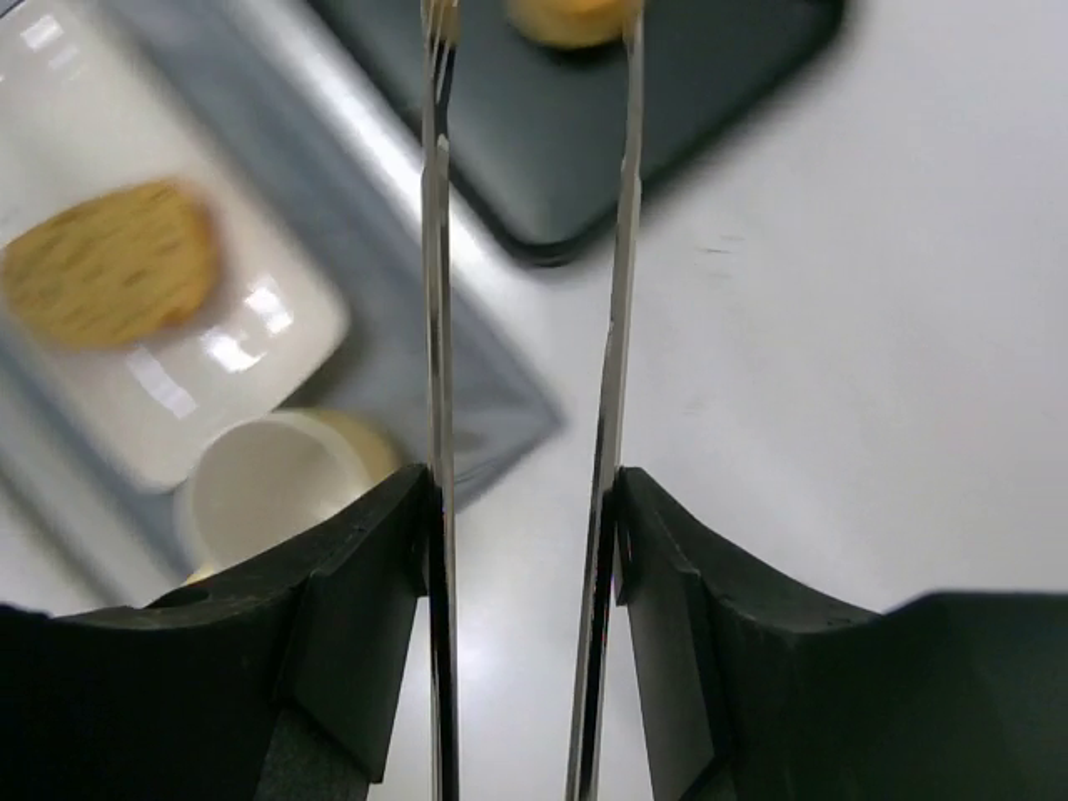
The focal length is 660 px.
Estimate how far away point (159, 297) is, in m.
0.343
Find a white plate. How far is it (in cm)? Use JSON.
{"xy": [90, 125], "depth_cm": 35.8}
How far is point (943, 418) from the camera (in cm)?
36.8
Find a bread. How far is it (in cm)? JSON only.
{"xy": [120, 267], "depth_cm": 34.2}
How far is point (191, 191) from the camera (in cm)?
34.9
